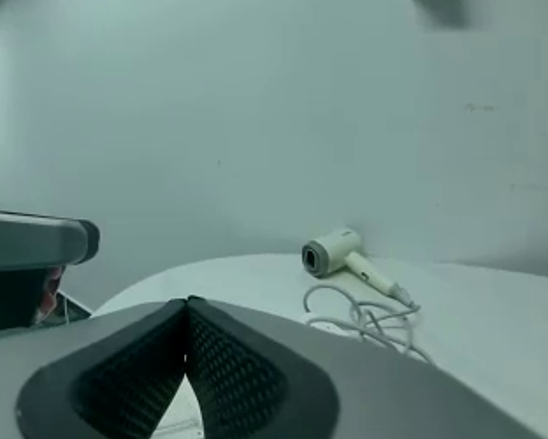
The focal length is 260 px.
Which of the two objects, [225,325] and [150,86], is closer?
[225,325]

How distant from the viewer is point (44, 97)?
0.836 m

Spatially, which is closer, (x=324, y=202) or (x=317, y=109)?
(x=317, y=109)

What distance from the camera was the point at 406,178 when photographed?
0.549m

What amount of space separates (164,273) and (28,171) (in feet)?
4.305

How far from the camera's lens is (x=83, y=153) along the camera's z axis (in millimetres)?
852

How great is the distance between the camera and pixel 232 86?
0.579 meters

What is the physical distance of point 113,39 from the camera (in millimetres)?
619

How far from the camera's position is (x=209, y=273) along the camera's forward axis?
58.8cm

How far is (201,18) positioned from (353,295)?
28.03 inches

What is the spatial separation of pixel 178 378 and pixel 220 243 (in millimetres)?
658

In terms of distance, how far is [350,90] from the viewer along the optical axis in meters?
0.512

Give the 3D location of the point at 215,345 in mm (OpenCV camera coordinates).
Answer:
(-20, 48, 98)

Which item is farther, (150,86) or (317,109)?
(150,86)

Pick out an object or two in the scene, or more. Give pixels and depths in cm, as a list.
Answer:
- dryer (334,259): 55.2 cm

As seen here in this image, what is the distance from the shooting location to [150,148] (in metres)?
0.725

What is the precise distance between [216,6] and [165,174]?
498 millimetres

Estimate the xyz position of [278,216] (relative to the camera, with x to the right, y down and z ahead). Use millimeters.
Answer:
(11, -6, 670)
